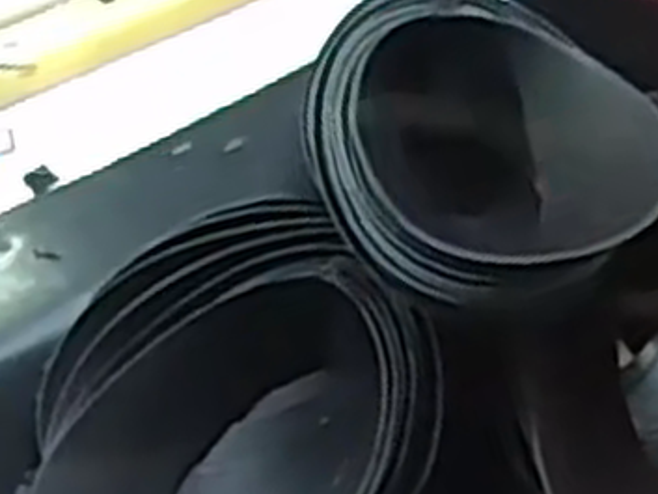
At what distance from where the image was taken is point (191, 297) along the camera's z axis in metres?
0.731

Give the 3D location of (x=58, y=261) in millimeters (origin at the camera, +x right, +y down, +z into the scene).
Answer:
(-153, 9, 807)

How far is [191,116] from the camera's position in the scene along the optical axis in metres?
0.870

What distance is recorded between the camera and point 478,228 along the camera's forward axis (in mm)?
779

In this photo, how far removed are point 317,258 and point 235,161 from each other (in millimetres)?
112

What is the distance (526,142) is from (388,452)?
0.201m

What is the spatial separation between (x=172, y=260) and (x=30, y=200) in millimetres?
139

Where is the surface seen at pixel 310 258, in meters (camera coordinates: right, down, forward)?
(-0.010, 0.006, 0.755)

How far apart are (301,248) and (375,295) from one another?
0.045 meters

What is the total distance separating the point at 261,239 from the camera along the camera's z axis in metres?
0.752

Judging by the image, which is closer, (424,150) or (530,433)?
(530,433)

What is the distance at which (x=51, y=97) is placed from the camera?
877 millimetres

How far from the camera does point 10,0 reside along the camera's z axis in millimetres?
921

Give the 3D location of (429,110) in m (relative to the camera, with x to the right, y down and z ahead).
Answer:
(0.055, -0.076, 0.815)

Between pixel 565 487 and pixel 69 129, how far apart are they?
1.205 feet

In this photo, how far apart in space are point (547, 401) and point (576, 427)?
0.018m

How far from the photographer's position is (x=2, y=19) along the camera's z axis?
90.7 cm

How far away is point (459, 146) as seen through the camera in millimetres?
803

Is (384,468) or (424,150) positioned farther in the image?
(424,150)

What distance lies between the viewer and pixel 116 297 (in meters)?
0.732
